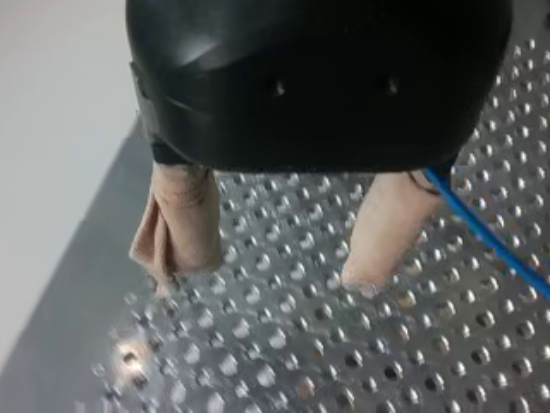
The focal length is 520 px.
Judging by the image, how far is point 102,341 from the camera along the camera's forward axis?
10.64 inches

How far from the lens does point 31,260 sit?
0.973 feet

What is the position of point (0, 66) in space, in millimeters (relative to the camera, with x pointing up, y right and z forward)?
(102, -199, 379)

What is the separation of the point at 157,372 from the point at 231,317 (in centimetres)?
4.7

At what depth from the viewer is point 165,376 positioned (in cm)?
26.1

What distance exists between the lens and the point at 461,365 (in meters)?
0.261

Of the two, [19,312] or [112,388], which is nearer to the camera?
[112,388]

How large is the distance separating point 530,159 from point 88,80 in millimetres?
296

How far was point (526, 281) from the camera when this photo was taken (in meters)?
0.282

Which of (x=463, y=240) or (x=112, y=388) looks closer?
(x=112, y=388)

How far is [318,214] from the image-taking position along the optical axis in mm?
308

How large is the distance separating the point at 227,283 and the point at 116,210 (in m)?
0.084

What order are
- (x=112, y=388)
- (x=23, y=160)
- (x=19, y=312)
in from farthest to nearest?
(x=23, y=160), (x=19, y=312), (x=112, y=388)

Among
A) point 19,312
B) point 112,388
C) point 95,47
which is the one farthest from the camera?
point 95,47

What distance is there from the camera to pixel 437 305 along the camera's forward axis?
0.910ft

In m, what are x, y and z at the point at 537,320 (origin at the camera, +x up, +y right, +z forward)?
(-0.059, 0.135, 0.272)

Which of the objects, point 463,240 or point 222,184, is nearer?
point 463,240

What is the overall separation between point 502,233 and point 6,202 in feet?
0.966

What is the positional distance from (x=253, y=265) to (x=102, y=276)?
85mm

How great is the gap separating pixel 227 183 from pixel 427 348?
0.483 ft

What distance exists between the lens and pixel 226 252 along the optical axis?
29.6 cm

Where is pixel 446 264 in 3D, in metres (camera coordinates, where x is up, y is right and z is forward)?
(-0.032, 0.094, 0.289)

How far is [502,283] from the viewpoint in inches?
11.14
